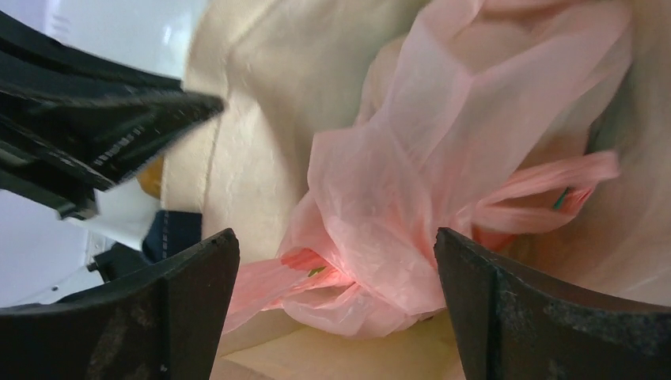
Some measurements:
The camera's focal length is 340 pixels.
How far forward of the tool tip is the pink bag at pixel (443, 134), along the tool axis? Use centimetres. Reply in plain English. Looks like 4.3cm.
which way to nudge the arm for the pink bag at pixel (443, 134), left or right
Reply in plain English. Right, as far as I can tell.
